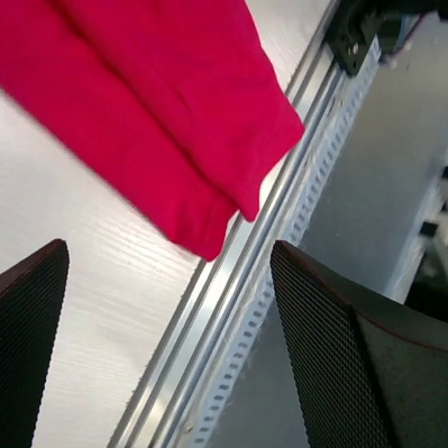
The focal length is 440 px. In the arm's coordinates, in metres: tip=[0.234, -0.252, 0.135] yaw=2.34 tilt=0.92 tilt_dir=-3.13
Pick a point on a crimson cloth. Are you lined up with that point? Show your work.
Crimson cloth: pixel (115, 29)
Going straight down, the gripper lands at: (13, 184)
Offset right in the image ≈ 0.057 m
Offset up in the image ≈ 0.081 m
Image right, in the arm's axes = (cos(yaw), sin(yaw)) = (cos(2.34), sin(2.34)) = (-0.696, 0.718)
Image up, in the arm's axes = (-sin(yaw), cos(yaw)) = (-0.718, -0.696)
Move = offset right × image right + offset up × image up = 0.057 × (-0.696, 0.718) + 0.081 × (-0.718, -0.696) = (-0.098, -0.015) m
New position = tip + move = (0.234, -0.252) + (-0.098, -0.015) = (0.136, -0.267) m
Distance to move = √((-0.098)² + (-0.015)²) = 0.099 m
Lined up (within 0.02 m)? 0.099 ≥ 0.02, so no
